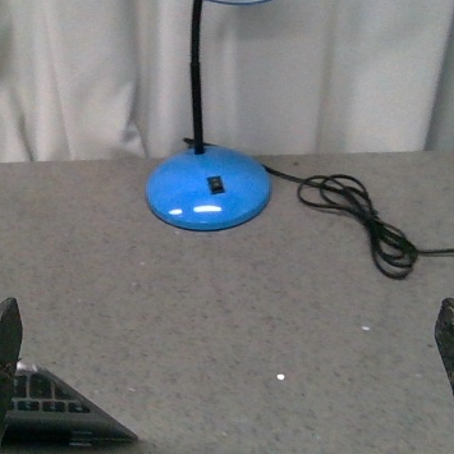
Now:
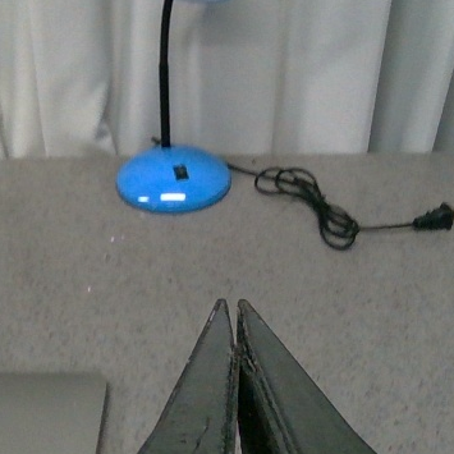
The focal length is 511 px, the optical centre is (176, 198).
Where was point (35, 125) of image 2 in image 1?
[58, 127]
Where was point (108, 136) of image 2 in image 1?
[136, 137]
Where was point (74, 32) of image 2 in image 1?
[96, 30]
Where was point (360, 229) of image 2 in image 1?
[418, 253]
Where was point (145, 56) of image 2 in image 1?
[174, 53]
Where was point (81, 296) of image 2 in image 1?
[109, 335]
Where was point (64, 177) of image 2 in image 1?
[91, 184]
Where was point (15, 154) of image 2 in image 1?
[40, 157]
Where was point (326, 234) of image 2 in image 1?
[380, 259]
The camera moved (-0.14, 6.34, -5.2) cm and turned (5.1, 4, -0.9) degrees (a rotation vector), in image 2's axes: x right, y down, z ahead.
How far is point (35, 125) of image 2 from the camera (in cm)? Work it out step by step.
In image 1: (58, 127)
Lens distortion: small
Corrected for the turn = (58, 127) rotated by (-5.1, -4, 0.9) degrees = (22, 170)
Disparity in y = 170 − 125 = 45 px
Pixels from centre = 170 − 198 = -28 px
Depth = (focal length × move down − pixels from centre × move ahead) / disparity = (511 × 6.34 − (-28) × (-5.2)) / 45 = (3239.74 − 145.6) / 45 = 3094.14 / 45 = 68.8 cm
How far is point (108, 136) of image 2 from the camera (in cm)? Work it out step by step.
In image 1: (136, 137)
Lens distortion: small
Corrected for the turn = (136, 137) rotated by (-5.1, -4, 0.9) degrees = (101, 182)
Disparity in y = 182 − 136 = 46 px
Pixels from centre = 182 − 198 = -16 px
Depth = (focal length × move down − pixels from centre × move ahead) / disparity = (511 × 6.34 − (-16) × (-5.2)) / 46 = (3239.74 − 83.2) / 46 = 3156.54 / 46 = 68.6 cm
